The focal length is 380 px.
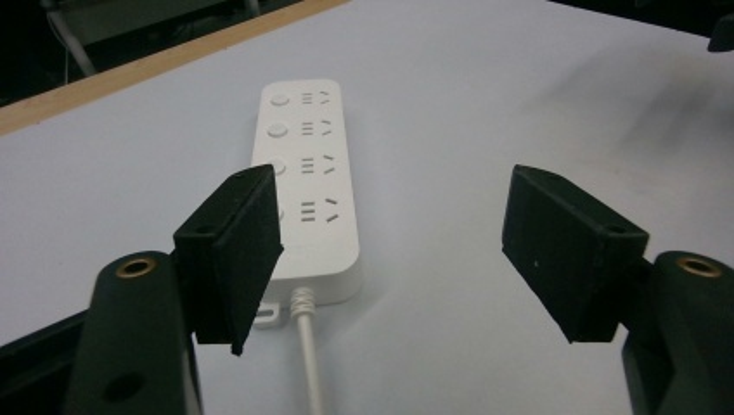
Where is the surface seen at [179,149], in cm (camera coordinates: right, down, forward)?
(-16.1, -5.0, 32.0)

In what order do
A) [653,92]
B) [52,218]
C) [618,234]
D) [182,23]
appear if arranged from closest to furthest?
[618,234]
[52,218]
[653,92]
[182,23]

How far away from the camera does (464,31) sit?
1.565 ft

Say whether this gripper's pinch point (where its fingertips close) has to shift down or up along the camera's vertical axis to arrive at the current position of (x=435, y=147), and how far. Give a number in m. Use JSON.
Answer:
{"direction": "up", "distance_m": 0.046}

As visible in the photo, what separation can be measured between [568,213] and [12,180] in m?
0.397

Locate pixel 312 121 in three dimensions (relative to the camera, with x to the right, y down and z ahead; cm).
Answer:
(-4.3, -6.8, 29.6)

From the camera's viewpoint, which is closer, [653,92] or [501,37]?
[653,92]

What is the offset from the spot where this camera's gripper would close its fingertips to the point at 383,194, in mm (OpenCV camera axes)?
(7, -5, 176)

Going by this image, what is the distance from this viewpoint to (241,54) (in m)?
0.444

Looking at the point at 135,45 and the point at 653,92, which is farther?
the point at 135,45

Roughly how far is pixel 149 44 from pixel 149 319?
2.320 meters

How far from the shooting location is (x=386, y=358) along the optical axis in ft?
0.660

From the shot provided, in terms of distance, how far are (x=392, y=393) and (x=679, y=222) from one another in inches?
9.13

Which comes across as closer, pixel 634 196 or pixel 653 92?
pixel 634 196

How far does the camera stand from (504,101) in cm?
36.6

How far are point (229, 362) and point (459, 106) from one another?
29.2 cm

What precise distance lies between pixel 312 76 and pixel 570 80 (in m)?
0.272

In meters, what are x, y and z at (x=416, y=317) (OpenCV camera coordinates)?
(0.028, 0.063, 0.217)

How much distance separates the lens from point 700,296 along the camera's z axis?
0.061m

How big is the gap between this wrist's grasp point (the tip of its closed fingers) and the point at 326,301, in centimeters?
12.9

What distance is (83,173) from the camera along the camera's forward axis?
0.304 m

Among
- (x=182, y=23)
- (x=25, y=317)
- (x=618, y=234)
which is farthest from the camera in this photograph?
(x=182, y=23)

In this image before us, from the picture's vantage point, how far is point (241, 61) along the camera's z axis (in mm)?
431

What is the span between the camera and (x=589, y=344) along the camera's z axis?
203 millimetres

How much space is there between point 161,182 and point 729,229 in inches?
16.17

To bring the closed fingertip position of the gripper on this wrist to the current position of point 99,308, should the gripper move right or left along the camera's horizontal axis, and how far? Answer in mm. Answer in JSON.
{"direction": "left", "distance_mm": 49}

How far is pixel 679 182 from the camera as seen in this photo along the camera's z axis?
286mm
